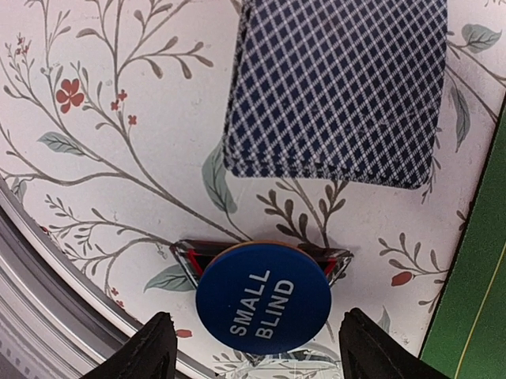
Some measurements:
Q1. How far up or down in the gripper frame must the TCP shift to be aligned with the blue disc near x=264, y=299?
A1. up: 16 millimeters

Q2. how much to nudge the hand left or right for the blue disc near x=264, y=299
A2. right: 2 millimeters

